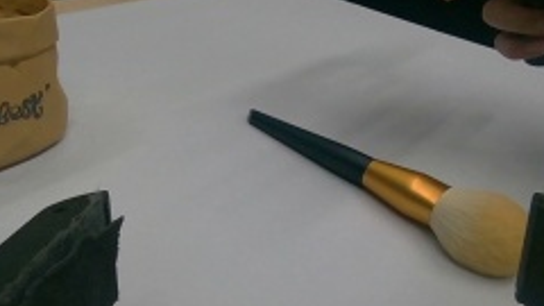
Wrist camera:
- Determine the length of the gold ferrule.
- approx. 41 mm
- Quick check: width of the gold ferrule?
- approx. 22 mm
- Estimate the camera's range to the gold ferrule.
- approx. 263 mm
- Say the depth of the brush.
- approx. 235 mm
